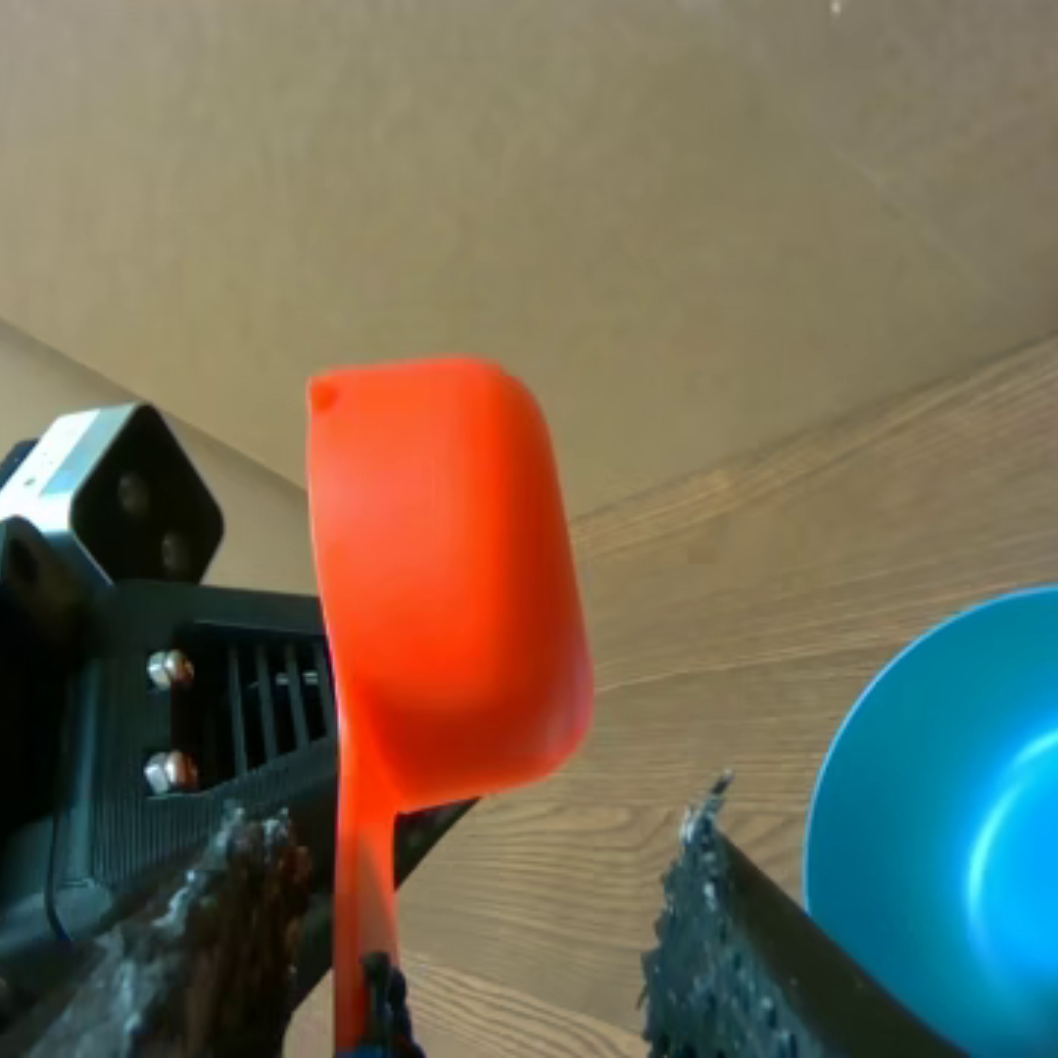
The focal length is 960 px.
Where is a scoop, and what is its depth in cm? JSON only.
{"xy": [436, 512], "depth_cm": 10.4}
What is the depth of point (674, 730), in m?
0.598
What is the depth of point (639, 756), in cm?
61.6
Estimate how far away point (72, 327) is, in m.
0.737
